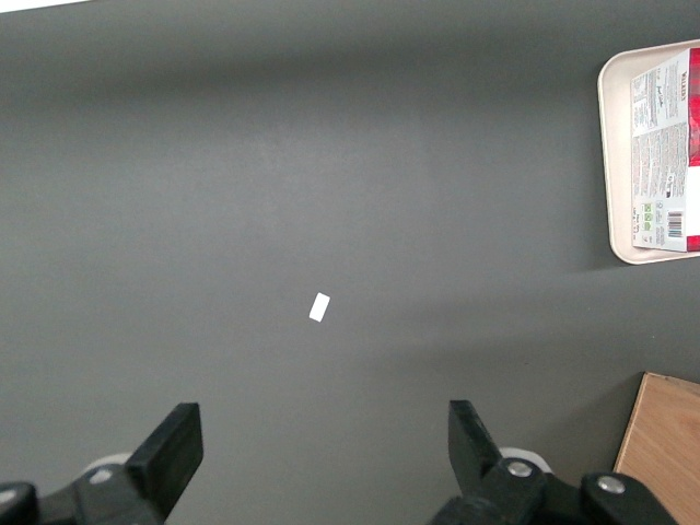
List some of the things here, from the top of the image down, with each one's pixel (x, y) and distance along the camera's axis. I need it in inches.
1. white plastic tray: [615, 78], 20.4 in
2. red and white box: [665, 98], 18.2 in
3. small white paper piece: [317, 312], 22.8 in

